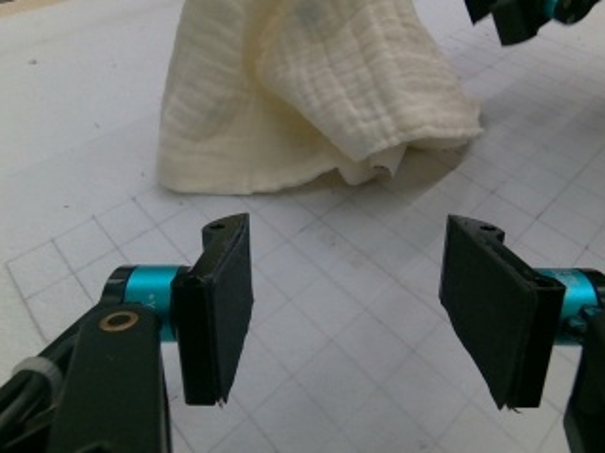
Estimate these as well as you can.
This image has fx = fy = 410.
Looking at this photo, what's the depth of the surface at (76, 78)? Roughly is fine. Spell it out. Two hundred seventy-nine millimetres.
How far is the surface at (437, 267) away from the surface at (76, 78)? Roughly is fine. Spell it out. Two hundred sixty-three millimetres.
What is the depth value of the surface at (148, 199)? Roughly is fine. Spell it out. Two hundred five millimetres.
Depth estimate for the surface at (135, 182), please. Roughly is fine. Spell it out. Two hundred twelve millimetres.
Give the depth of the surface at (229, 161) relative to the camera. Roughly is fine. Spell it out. Two hundred eighteen millimetres.
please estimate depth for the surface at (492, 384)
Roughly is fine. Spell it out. Seventy-nine millimetres.
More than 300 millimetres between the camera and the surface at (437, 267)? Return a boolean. False
